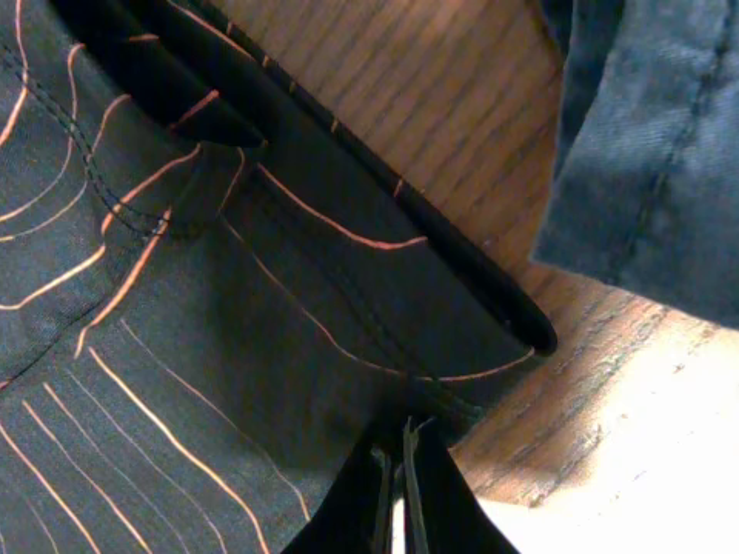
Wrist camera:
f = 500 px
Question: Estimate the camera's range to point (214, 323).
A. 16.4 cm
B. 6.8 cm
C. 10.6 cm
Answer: C

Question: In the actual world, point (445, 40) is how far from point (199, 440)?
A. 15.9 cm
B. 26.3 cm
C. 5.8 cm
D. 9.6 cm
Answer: D

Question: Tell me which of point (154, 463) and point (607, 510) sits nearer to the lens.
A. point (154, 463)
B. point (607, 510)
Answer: B

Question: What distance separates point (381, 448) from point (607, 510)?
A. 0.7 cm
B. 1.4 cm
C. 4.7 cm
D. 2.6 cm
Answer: C

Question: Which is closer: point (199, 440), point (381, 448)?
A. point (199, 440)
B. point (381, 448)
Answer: B

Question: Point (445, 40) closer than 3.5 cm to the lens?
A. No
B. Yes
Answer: A

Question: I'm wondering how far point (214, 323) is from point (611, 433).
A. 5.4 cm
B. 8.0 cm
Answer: B

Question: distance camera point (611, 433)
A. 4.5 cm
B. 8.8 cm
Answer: B

